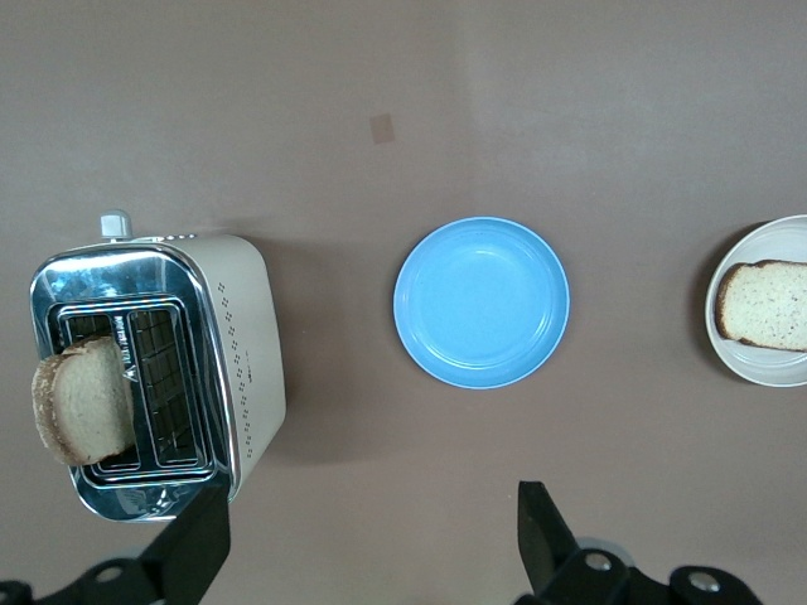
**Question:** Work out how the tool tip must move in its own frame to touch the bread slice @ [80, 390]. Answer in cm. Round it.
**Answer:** 25 centimeters left; 2 centimeters down; 22 centimeters forward

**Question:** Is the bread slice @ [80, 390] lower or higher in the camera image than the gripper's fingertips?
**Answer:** Higher

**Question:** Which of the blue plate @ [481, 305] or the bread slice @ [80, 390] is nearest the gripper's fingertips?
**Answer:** The bread slice

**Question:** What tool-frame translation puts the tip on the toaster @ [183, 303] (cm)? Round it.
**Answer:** 17 centimeters left; 5 centimeters up; 24 centimeters forward

